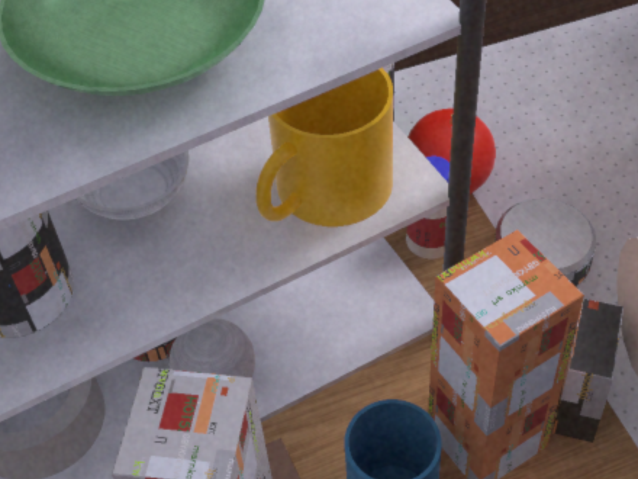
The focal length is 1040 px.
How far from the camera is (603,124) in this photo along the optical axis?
1010 mm

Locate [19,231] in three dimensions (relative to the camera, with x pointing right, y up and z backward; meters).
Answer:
(-0.177, 0.005, -0.619)

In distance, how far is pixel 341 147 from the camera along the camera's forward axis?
2.195ft

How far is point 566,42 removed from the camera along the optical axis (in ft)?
3.57

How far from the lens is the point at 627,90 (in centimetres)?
103.7

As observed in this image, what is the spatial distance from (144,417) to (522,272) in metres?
0.25

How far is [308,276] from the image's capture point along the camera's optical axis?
902 mm

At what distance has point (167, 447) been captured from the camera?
1.979ft

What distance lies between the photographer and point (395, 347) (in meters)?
0.85

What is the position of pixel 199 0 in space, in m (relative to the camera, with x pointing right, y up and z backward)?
(-0.073, 0.146, -0.638)

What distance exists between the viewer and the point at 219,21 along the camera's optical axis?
2.041 ft
